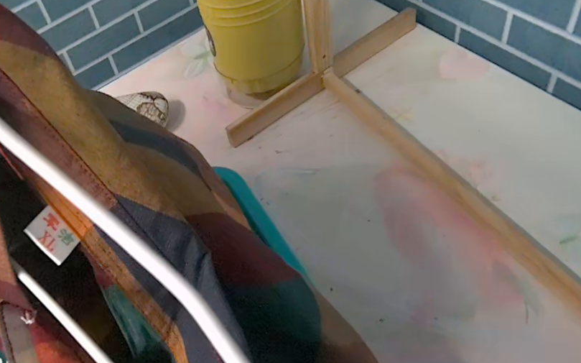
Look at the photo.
Comparing how far point column 292, row 167 and point column 490, row 297 are from the camera, the farther is point column 292, row 167.
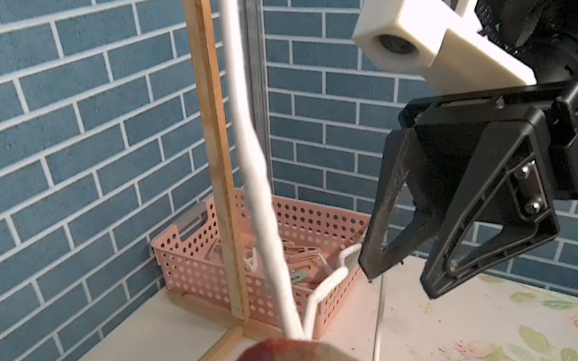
Comparing how far point column 254, row 74 and point column 200, row 288 are from the camera, the farther is point column 254, row 74.
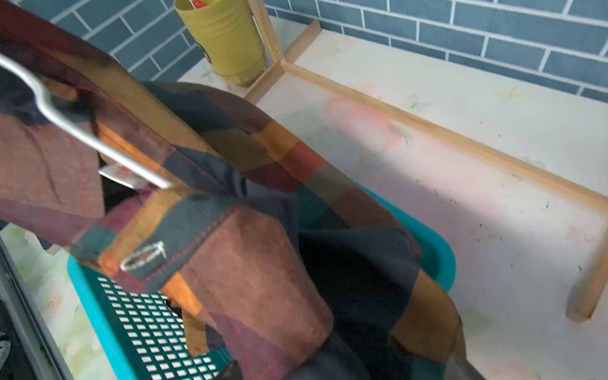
Comparing how far point column 538, row 370 and point column 144, row 207 are from the camera, the farther is point column 538, row 370.
